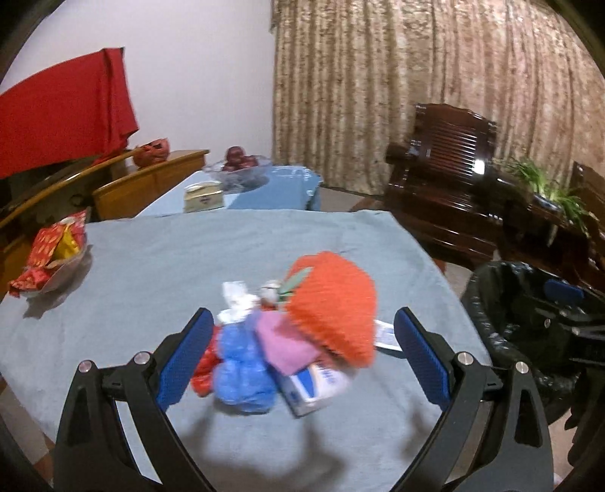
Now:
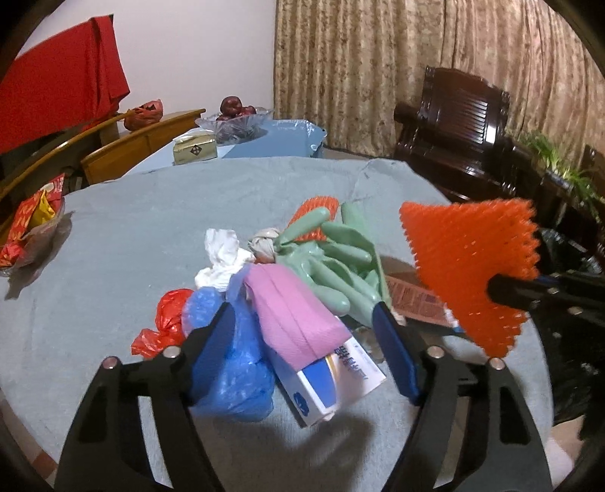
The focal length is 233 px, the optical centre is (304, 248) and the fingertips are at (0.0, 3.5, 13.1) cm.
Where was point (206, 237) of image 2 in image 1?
[222, 287]
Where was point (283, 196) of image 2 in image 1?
[283, 248]
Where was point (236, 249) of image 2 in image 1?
[246, 294]
